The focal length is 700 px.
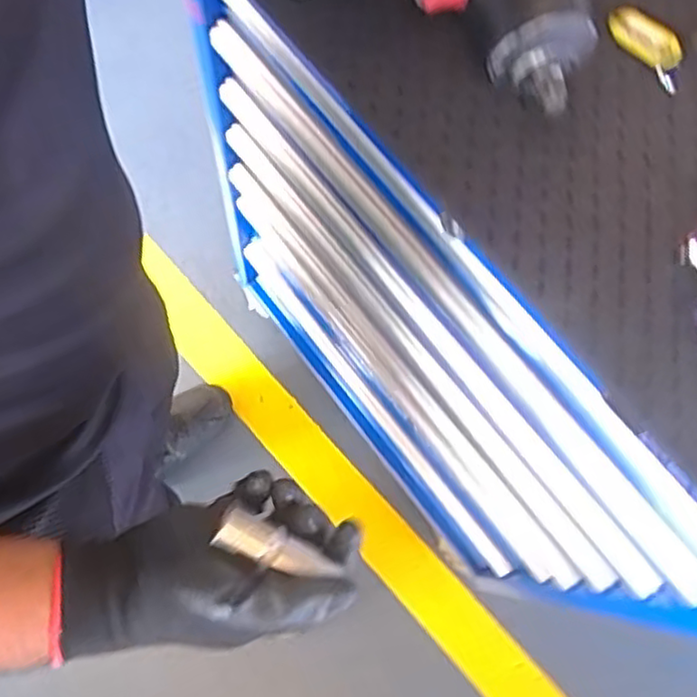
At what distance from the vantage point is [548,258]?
1.420 feet

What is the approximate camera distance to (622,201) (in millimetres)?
446

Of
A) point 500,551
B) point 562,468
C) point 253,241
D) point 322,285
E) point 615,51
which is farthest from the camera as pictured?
point 253,241

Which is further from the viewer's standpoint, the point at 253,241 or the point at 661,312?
the point at 253,241

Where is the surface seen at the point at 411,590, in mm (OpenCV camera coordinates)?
(112, 450, 1297)

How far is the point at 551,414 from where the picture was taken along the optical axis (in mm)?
552

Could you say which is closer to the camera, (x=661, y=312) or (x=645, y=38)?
(x=661, y=312)

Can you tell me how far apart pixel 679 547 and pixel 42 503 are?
453 millimetres

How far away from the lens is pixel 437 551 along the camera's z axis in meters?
1.314

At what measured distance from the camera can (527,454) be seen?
2.087 ft

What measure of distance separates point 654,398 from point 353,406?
0.751 meters

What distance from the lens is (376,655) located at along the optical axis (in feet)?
4.568

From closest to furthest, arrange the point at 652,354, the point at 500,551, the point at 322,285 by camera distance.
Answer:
1. the point at 652,354
2. the point at 322,285
3. the point at 500,551

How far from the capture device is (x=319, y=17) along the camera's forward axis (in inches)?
18.39

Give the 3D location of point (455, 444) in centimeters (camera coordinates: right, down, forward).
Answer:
(11.5, 10.7, 78.2)

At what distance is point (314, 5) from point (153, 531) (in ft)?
1.163

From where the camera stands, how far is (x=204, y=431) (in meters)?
1.343

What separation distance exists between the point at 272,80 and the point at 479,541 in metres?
0.682

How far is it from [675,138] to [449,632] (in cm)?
105.1

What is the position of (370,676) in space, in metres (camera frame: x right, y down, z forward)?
(0.038, 0.650, 1.375)

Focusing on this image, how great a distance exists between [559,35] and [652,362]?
0.196 m

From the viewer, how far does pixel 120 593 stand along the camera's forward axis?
35.8 cm

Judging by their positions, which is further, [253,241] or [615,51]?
[253,241]
